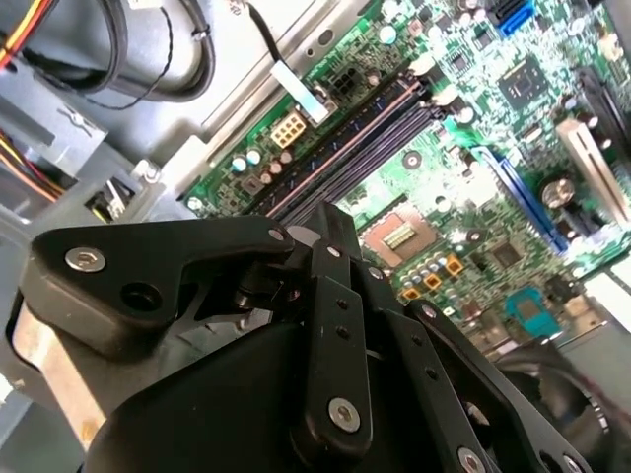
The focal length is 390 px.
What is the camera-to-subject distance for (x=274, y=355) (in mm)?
77

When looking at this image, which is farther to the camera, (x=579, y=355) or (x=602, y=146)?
(x=579, y=355)

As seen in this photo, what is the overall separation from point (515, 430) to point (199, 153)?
215 mm

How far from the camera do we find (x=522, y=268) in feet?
0.939

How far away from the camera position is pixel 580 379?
8.72 inches

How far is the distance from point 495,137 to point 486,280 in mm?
111

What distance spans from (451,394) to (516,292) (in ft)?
0.839

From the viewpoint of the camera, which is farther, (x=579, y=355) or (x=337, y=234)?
(x=579, y=355)

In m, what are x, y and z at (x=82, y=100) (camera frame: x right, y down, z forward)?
(-0.136, -0.080, 0.227)

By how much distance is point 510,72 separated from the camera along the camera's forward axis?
0.703ft

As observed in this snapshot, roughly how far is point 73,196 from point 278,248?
0.444 ft

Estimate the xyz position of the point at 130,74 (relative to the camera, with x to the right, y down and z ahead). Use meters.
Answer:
(-0.105, -0.093, 0.222)

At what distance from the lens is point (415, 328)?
96 millimetres

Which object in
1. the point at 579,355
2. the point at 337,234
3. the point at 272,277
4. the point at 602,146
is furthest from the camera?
the point at 579,355

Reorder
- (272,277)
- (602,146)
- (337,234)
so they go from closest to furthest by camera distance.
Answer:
(272,277) < (337,234) < (602,146)

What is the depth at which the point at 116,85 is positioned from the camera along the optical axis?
210 mm

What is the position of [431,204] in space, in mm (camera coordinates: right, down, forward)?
(77, -21, 257)

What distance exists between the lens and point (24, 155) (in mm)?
222

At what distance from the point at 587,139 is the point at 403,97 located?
0.391ft

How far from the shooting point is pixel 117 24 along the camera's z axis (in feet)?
0.588

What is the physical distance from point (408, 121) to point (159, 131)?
0.151 m

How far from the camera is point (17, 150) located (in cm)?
21.6

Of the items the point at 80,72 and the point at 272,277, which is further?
the point at 80,72
